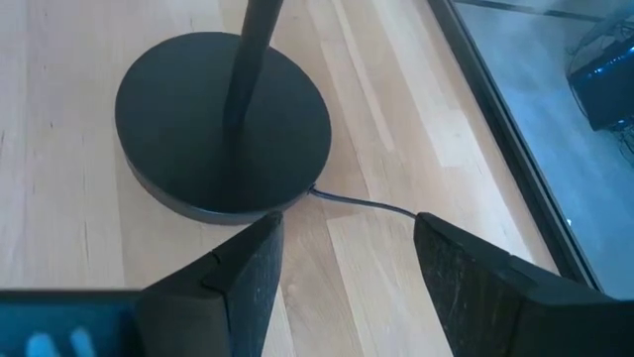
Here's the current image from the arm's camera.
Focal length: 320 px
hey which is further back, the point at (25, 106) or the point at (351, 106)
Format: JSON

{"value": "point at (351, 106)"}

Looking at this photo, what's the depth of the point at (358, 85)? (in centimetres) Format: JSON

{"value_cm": 32.9}

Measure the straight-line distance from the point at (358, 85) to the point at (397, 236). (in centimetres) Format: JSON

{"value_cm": 15.6}

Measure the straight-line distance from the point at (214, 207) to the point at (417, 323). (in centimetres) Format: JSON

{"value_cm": 17.7}

